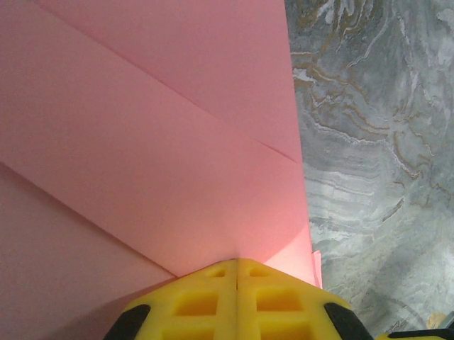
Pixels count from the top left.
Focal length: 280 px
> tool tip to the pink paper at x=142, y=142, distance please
0.055 m
